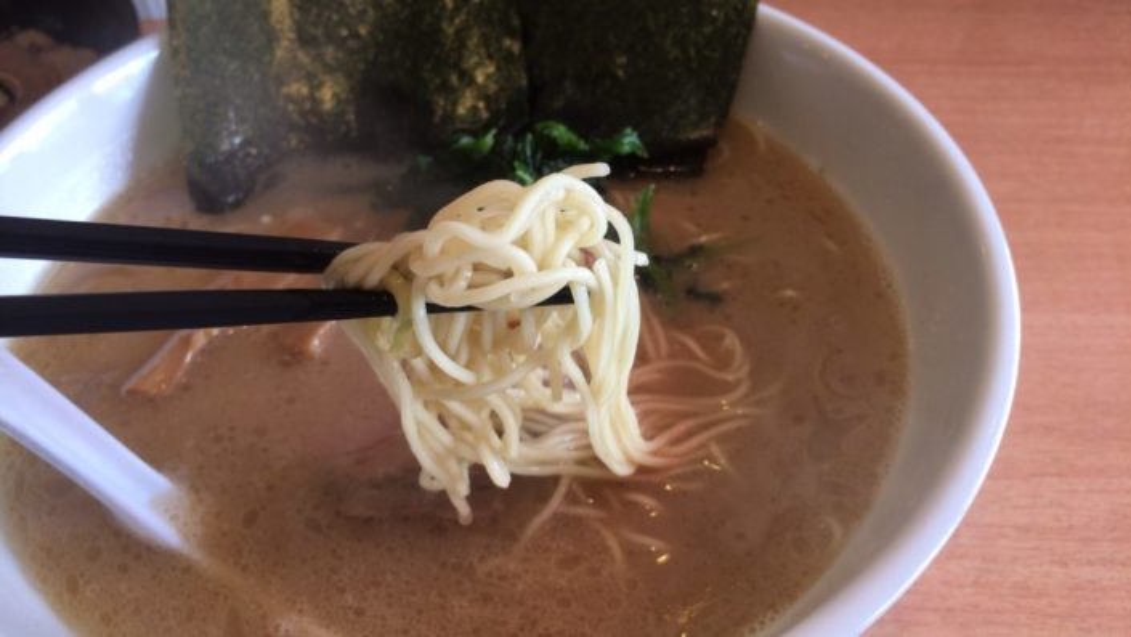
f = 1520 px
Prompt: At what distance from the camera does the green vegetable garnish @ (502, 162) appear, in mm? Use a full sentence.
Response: The green vegetable garnish @ (502, 162) has a depth from the camera of 330 mm.

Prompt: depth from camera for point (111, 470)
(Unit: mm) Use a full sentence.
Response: The distance between the camera and point (111, 470) comes out to 261 mm.

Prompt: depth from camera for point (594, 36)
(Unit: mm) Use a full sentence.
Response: The estimated depth of point (594, 36) from the camera is 331 mm.

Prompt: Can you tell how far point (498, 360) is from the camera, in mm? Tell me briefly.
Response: Point (498, 360) appears at a camera distance of 253 mm.

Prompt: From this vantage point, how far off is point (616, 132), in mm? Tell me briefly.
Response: The depth of point (616, 132) is 339 mm.

